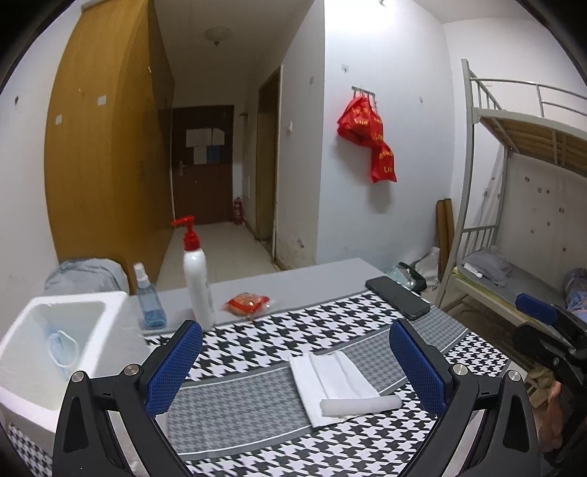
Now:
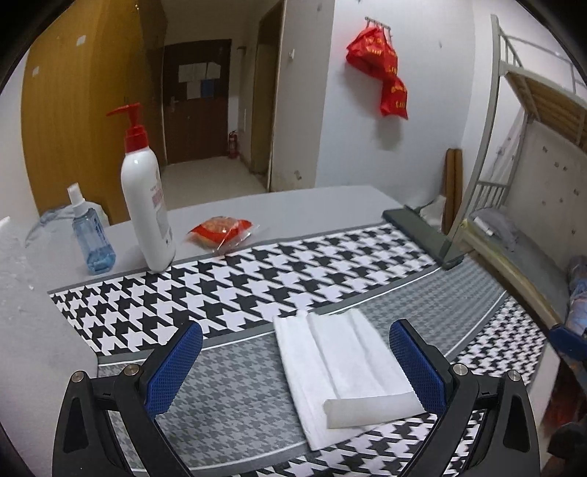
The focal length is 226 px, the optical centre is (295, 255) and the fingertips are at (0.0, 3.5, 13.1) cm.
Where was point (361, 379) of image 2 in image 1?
[343, 390]
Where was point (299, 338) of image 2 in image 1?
[305, 369]
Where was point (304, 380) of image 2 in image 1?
[308, 390]
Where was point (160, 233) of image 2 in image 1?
[209, 306]
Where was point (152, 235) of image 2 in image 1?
[204, 307]
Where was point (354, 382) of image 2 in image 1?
[339, 392]
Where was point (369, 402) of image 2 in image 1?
[349, 401]
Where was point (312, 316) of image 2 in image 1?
[312, 356]
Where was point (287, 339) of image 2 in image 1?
[298, 370]
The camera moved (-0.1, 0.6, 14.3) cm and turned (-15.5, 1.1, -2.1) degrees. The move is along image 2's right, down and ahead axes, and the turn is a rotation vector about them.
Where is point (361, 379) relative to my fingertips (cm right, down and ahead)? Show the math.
Match in image 1: (343, 390)
Lens distortion: too large to triangulate
Estimated depth: about 16.2 cm
Right of the camera: about 5.6 cm
Down from the camera: about 10.4 cm
From the fingertips = (right, down, depth) - fingertips = (5.6, 10.4, 16.2) - (0.0, 3.5, 13.1) = (5.6, 6.9, 3.1) cm
Between the fingers? no
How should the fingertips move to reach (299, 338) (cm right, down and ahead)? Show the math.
Match in image 1: (305, 369)
Lens distortion: too large to triangulate
Estimated depth: about 18.2 cm
Right of the camera: about 0.4 cm
Down from the camera: about 7.0 cm
From the fingertips = (right, down, depth) - fingertips = (0.4, 7.0, 18.2) - (0.0, 3.5, 13.1) = (0.4, 3.5, 5.1) cm
Between the fingers? no
